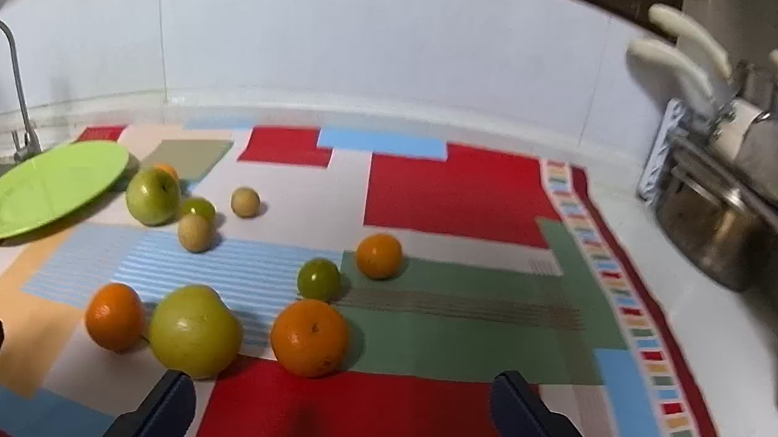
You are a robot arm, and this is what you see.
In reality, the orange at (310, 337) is 4 cm wide.
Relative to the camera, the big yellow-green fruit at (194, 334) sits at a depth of 17 cm.
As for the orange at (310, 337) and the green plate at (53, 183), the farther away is the green plate.
